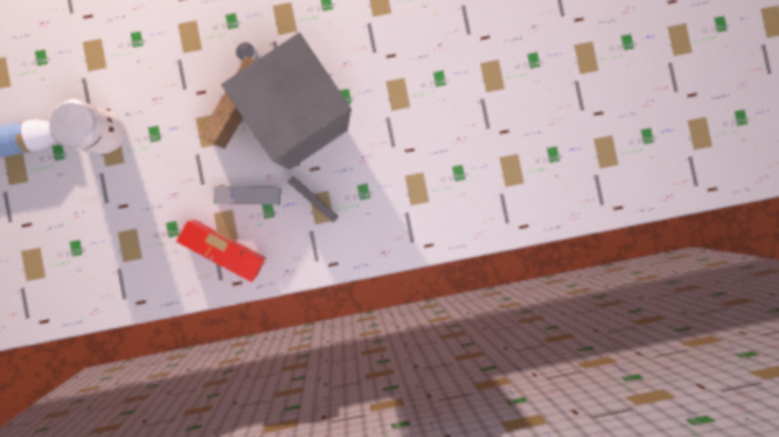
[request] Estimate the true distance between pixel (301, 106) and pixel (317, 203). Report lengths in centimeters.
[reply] 22.2
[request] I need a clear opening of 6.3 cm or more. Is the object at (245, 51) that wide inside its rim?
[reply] No
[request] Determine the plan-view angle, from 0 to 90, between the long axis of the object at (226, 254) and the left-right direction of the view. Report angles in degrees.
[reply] 28
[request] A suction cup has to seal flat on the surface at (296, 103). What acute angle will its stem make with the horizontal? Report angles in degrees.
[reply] 90
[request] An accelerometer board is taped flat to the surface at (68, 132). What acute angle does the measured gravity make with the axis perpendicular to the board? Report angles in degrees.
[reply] 0
